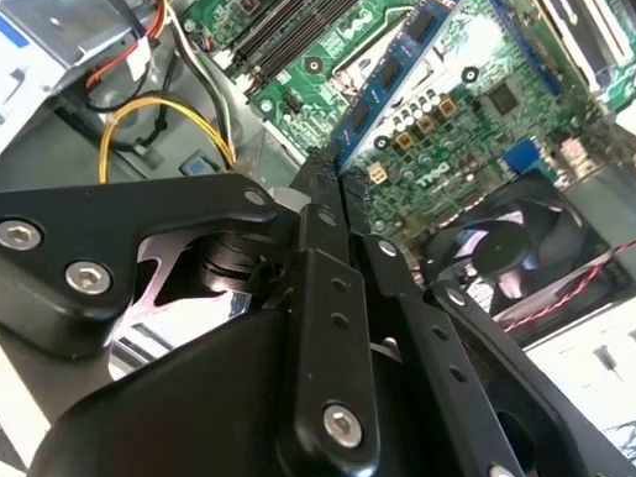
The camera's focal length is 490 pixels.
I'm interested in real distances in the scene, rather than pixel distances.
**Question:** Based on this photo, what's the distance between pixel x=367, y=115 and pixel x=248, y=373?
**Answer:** About 113 millimeters.

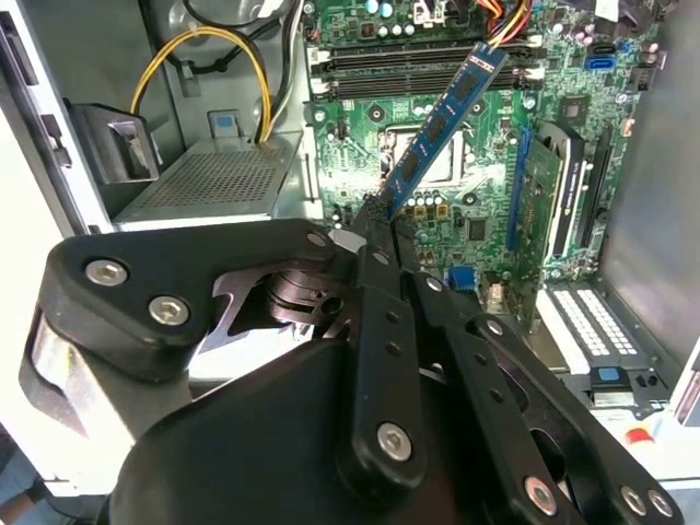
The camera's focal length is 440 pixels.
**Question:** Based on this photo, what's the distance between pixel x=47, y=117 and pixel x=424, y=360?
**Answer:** About 189 millimeters.

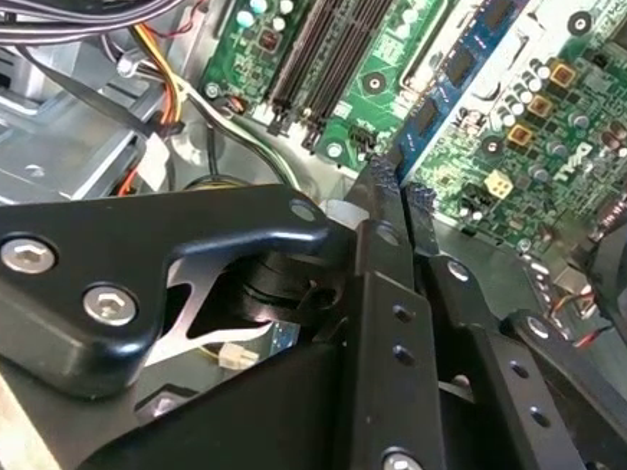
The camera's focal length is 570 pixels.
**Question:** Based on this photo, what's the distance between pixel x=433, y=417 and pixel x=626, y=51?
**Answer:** About 275 millimeters.

